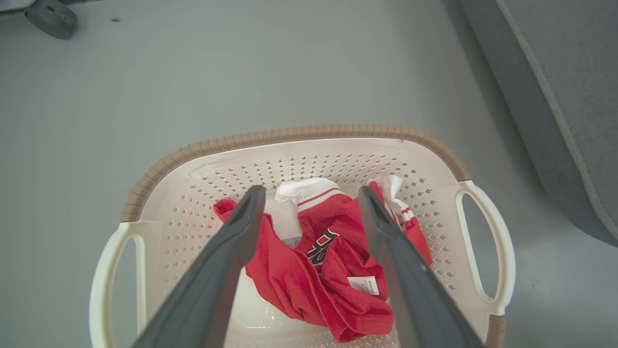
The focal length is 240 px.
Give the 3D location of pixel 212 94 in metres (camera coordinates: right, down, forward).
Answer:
(-0.162, -0.149, 0.383)

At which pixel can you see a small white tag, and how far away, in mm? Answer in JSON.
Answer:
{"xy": [364, 285], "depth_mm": 234}

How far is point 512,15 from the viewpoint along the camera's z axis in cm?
32.0

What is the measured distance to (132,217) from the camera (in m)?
0.178

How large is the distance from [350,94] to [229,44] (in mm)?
230

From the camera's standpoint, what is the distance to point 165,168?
198 mm

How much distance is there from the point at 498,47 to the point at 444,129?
0.147 meters

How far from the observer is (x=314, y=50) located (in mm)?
419

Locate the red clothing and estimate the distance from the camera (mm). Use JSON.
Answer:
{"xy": [333, 270], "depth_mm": 236}

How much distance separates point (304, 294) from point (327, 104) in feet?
0.985

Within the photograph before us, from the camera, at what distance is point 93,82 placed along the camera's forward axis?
1.202 ft

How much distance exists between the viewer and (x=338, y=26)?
0.435 metres

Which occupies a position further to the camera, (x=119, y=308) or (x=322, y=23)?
(x=322, y=23)

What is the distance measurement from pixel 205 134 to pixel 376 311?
0.337m

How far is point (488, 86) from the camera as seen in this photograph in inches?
17.24

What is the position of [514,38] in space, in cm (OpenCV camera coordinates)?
(29.7, -21.5, 32.6)

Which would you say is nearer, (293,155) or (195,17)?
(293,155)

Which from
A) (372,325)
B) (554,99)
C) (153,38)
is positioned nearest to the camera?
(372,325)

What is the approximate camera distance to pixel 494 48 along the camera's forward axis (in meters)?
0.372

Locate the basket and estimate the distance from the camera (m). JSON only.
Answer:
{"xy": [299, 133], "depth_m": 0.221}
